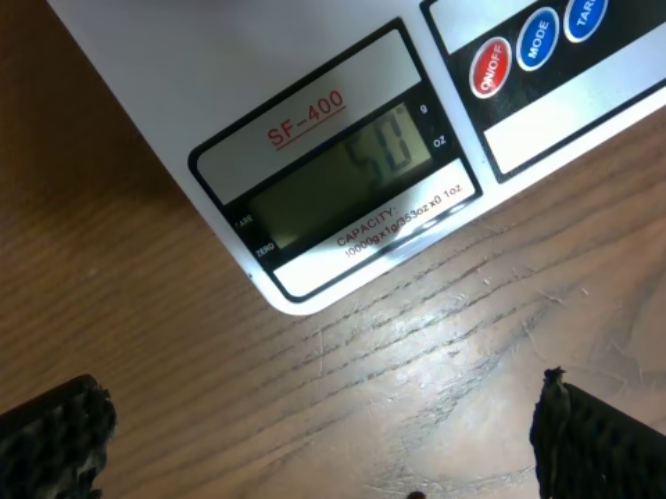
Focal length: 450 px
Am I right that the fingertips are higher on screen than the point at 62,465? yes
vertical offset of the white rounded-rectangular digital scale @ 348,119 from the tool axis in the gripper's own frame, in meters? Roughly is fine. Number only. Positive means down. -0.05
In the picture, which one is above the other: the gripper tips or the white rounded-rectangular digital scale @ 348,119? the white rounded-rectangular digital scale @ 348,119
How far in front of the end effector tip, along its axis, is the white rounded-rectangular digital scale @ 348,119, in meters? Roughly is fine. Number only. 0.06
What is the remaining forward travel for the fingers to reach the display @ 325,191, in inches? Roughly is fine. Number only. 2
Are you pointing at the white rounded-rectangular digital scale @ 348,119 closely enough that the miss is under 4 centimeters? no
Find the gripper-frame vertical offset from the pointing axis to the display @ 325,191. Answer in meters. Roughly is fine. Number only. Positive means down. -0.03
